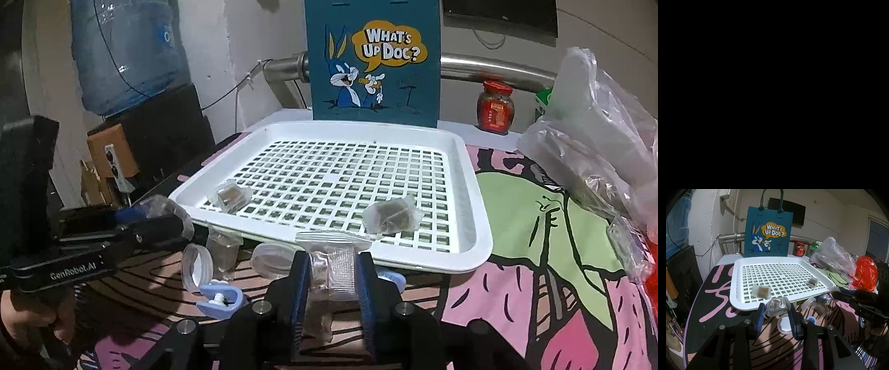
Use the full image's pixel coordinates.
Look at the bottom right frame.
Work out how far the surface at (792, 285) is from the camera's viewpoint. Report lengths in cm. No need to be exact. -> Approximately 26 cm
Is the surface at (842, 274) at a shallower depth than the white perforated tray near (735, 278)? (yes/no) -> No
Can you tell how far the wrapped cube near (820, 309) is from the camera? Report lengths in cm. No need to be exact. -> Approximately 18 cm
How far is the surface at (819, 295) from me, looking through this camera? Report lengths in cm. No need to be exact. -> Approximately 22 cm
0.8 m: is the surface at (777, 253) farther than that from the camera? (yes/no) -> No
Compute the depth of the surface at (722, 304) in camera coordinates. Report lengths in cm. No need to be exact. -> Approximately 17 cm
